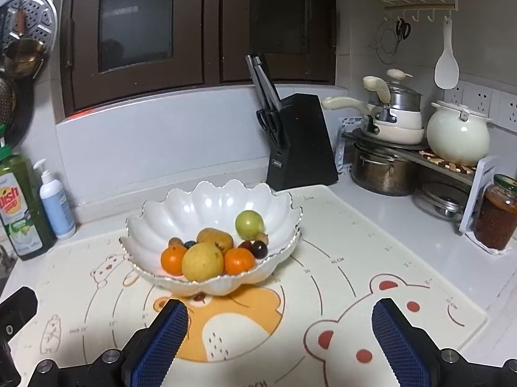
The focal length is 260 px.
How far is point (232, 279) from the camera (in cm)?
28.7
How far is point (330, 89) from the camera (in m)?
0.667
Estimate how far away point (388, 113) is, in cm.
54.8
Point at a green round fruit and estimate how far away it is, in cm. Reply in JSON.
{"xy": [248, 222], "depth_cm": 42.4}
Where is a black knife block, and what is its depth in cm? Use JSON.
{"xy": [305, 159], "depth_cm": 59.3}
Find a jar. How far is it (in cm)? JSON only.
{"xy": [501, 211], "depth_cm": 37.9}
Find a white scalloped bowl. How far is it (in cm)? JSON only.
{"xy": [184, 213], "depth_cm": 47.9}
